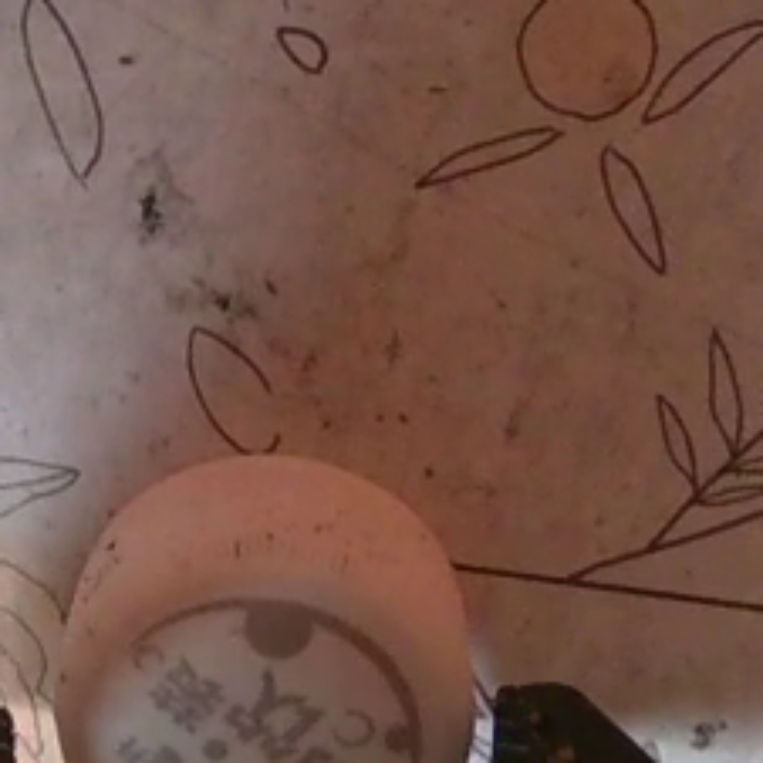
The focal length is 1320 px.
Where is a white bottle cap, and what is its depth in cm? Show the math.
Location: (265, 666)
Edges: (62, 671), (467, 671)
Span in pixels = 467 - 62 = 405 px
Actual span ~ 2.8 cm
Distance = focal length * actual span / span in pixels = 1320 * 2.8 / 405 = 9.1 cm
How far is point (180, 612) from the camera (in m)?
0.09
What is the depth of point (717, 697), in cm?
10.0
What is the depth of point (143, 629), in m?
0.09
